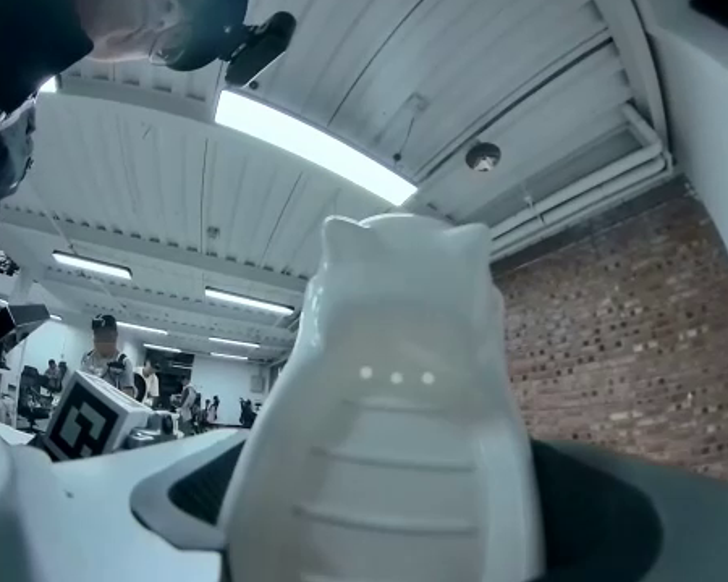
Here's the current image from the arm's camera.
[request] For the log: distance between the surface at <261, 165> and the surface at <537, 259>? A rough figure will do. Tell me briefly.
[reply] ~2.2 m
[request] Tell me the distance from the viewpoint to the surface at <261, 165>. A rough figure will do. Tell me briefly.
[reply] It's about 1.6 m away.
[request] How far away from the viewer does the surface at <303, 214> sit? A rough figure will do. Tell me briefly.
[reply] It's roughly 2.1 m from the lens.
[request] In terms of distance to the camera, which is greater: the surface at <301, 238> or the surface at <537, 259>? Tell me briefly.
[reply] Farther: the surface at <301, 238>
